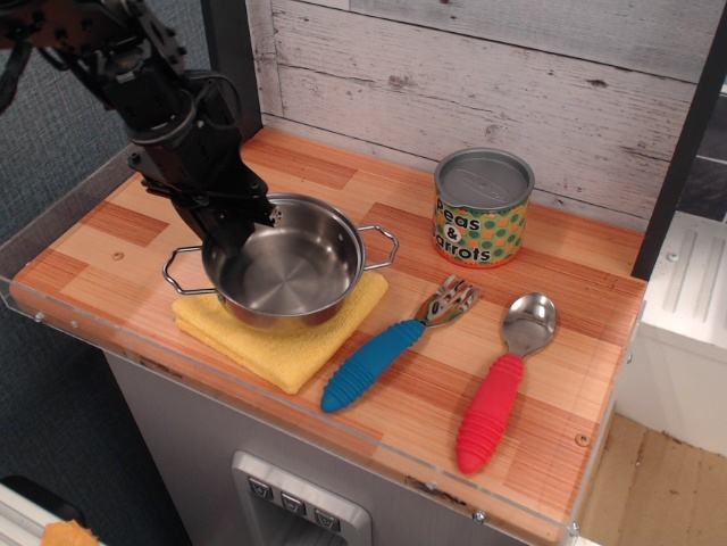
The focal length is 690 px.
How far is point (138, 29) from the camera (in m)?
0.320
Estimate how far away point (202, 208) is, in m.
0.414
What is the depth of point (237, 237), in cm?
44.4
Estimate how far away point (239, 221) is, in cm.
44.0
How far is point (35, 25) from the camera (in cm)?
28.1
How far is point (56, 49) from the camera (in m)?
0.319
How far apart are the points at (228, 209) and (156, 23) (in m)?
0.115
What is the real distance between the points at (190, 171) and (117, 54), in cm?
7.0
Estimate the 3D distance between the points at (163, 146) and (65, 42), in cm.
7.7
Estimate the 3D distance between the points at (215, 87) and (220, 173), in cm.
4.9
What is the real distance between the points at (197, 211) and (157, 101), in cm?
9.1
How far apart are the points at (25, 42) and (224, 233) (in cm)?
16.4
